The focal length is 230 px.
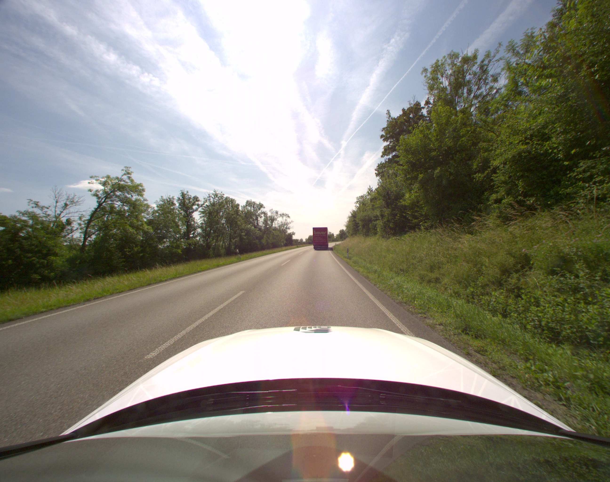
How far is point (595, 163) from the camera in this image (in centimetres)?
508

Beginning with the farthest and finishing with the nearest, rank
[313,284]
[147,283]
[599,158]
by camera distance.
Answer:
[147,283], [313,284], [599,158]

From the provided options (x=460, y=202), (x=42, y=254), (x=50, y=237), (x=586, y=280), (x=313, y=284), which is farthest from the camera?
(x=50, y=237)

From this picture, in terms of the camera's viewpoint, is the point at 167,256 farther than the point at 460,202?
Yes

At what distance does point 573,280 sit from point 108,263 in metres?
31.6

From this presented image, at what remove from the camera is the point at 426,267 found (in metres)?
8.66

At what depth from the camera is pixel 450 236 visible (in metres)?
8.92

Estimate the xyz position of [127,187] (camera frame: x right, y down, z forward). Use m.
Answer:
(-18.68, -5.33, 23.51)

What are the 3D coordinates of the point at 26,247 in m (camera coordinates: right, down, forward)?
(-24.42, 0.64, 19.69)

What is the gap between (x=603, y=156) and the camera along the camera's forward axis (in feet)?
17.0

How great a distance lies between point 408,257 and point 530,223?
17.4 ft

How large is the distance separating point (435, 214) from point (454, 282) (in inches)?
244

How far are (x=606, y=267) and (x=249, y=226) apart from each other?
6944 centimetres

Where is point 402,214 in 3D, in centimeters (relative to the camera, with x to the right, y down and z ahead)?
(715, -185, 1745)

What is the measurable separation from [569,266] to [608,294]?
1.07 metres

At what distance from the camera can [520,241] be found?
19.4 feet

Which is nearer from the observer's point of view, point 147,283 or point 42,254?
point 147,283

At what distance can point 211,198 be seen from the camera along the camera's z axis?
5211 centimetres

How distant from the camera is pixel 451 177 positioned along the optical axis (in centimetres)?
1082

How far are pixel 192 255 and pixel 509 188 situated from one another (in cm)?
4510

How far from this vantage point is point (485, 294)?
5.46m

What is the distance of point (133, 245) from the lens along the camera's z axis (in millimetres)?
28527
